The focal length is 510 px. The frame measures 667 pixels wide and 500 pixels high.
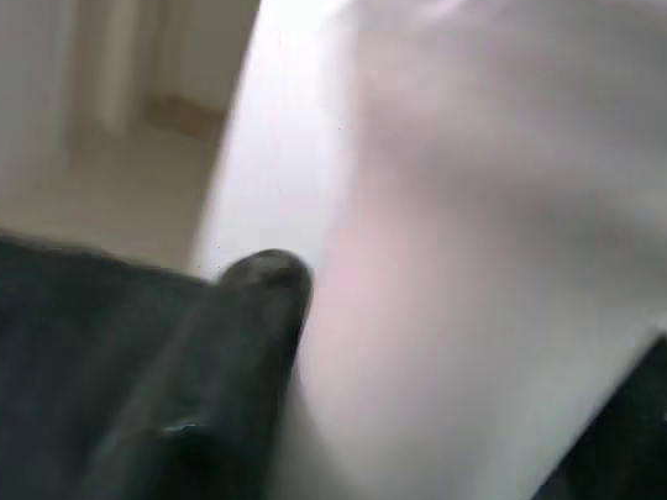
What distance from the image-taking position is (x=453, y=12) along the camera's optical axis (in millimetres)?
46

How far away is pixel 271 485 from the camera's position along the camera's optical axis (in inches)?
2.60

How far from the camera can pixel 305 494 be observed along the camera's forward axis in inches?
2.50

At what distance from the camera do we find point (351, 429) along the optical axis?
0.193 feet

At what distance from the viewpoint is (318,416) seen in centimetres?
6.1

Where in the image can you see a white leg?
(457, 273)

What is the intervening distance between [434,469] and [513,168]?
0.035m

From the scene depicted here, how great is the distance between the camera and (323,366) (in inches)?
2.41

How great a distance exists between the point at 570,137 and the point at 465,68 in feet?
0.043

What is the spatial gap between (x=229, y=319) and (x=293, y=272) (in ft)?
0.053

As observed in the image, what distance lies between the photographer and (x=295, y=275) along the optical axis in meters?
0.077

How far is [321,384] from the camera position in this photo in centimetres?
6.1

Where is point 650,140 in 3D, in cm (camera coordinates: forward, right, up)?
(4.9, 3.2, 1.1)

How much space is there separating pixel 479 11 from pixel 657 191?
26 mm

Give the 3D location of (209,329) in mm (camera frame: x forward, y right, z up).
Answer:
(63, -15, -10)
